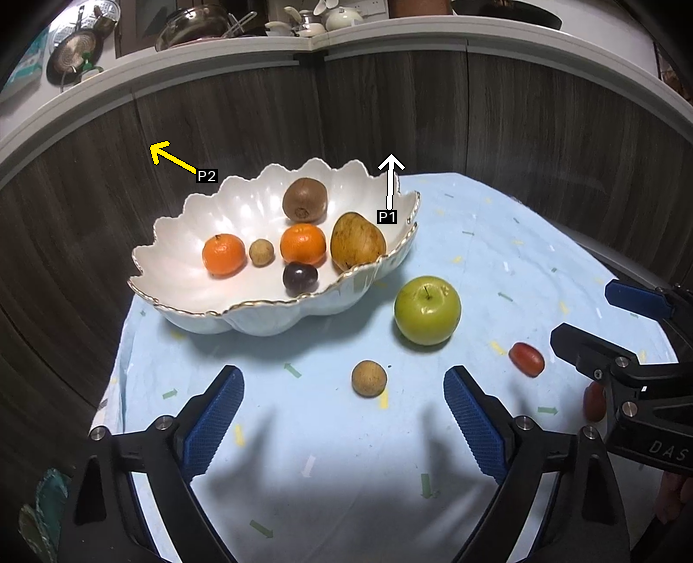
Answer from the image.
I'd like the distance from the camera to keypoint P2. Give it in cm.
31.8
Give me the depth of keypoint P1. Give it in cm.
54.9
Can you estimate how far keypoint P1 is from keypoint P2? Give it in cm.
50.2
